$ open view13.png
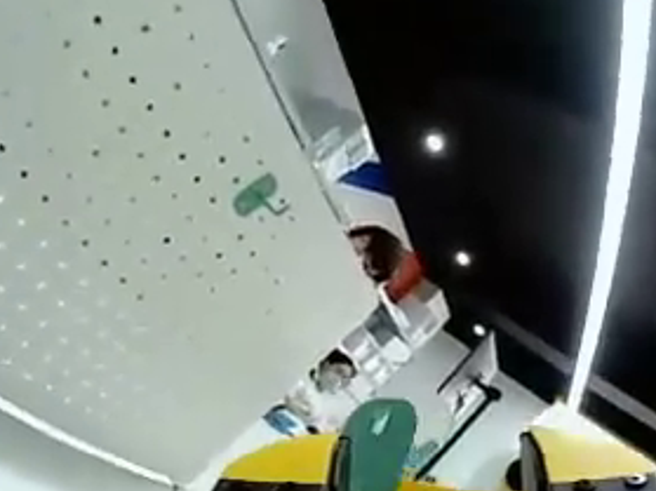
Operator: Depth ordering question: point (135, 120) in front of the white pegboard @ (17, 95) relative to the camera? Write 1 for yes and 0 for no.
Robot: 0
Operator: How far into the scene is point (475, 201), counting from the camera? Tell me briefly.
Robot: 3.806 meters, roughly.
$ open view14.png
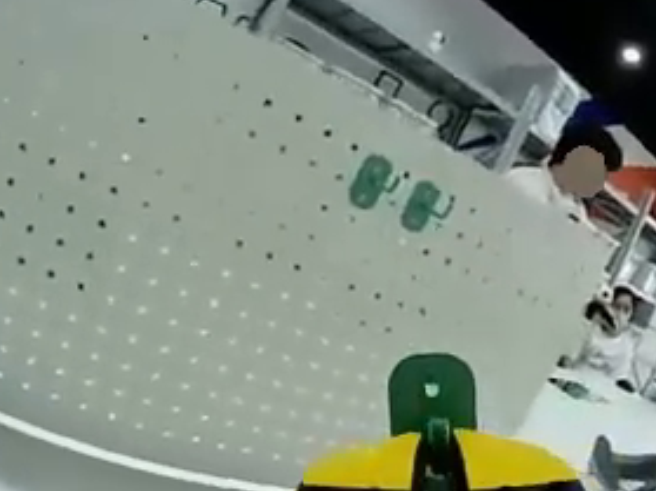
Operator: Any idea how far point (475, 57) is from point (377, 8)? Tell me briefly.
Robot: They're about 0.803 meters apart.
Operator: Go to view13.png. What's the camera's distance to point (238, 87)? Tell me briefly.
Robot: Its depth is about 0.372 meters.
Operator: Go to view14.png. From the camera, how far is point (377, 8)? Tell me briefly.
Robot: I'd say 2.766 meters.
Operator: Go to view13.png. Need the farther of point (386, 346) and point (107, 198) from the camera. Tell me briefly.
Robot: It would be point (386, 346).
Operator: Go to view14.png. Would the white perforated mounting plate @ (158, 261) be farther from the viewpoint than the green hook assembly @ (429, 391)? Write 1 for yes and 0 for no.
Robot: 1
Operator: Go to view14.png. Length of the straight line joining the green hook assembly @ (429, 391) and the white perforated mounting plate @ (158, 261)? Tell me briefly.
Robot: The distance is about 0.273 meters.
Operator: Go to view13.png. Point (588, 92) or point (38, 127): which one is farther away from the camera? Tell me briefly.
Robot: Point (588, 92) is further away.
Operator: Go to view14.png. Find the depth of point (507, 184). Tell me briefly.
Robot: Its depth is about 0.435 meters.
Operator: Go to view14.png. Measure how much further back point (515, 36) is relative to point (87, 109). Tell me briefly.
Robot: 2.841 meters behind.
